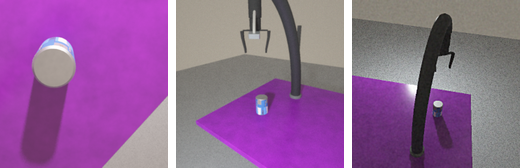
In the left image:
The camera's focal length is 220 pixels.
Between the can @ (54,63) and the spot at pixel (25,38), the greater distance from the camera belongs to the spot at pixel (25,38).
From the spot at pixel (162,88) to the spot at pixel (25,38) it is 32.6 cm.
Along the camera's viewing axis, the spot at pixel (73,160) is 56.2 cm out.
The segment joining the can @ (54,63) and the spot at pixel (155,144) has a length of 145.3 cm.
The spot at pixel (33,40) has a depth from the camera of 45.2 cm.
